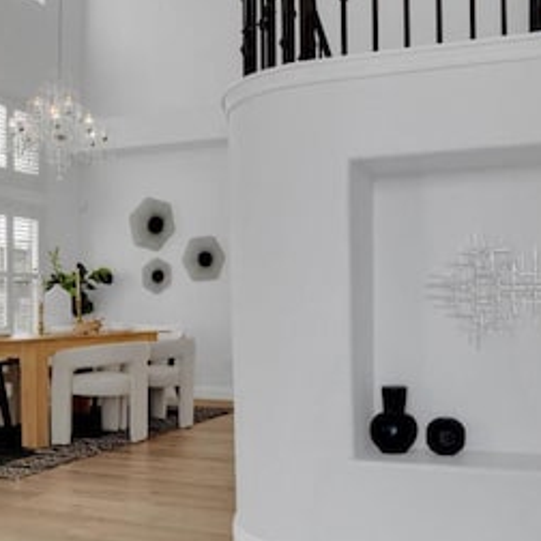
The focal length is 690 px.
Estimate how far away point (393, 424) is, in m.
2.402
